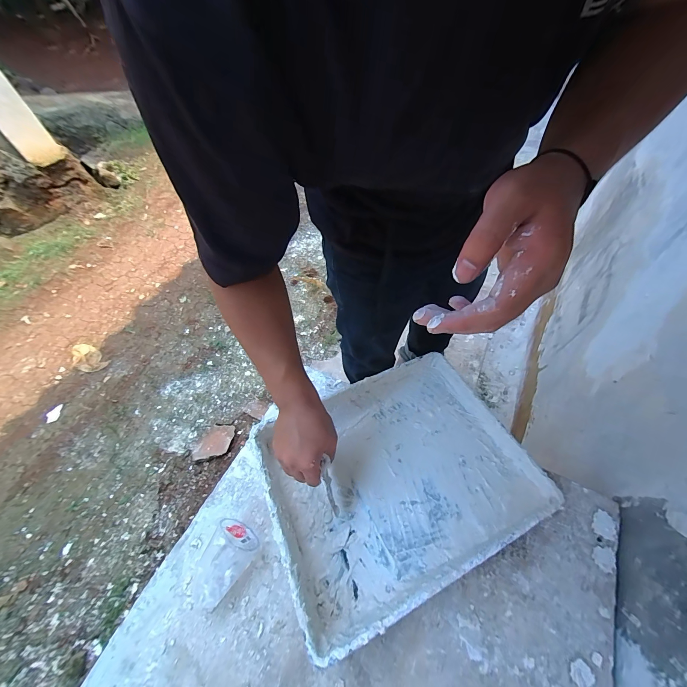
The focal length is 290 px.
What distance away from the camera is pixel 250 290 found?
0.314 metres

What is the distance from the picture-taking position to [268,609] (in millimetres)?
390

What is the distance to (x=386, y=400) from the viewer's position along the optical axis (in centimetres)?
51.4

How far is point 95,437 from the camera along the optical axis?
1.196 metres

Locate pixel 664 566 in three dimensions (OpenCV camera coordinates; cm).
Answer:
(35.9, 24.9, 32.9)

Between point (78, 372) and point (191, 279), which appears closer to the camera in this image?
point (78, 372)

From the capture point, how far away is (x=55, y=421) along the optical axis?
1253 mm

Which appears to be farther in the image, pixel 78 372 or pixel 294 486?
pixel 78 372

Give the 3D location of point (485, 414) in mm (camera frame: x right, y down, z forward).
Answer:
(221, 111, 459)

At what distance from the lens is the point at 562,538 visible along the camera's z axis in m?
0.394

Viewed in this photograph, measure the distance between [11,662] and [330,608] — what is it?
1.207 meters

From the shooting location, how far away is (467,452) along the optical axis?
1.481 ft

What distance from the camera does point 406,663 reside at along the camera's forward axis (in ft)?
1.139

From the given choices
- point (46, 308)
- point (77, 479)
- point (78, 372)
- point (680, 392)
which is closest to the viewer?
point (680, 392)

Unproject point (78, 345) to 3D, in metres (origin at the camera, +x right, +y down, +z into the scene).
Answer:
(-1.312, 0.008, 1.454)

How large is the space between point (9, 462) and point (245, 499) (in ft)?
4.569

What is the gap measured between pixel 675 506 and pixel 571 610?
6.88 inches

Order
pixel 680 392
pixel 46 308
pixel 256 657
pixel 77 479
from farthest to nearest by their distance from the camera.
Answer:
pixel 46 308 > pixel 77 479 > pixel 680 392 > pixel 256 657

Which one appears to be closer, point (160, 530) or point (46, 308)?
point (160, 530)

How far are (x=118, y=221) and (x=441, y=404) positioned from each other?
99.85 inches

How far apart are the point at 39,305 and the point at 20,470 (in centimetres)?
97.7

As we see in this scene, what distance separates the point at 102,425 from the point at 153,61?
58.59 inches

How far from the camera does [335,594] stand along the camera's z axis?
1.267 ft
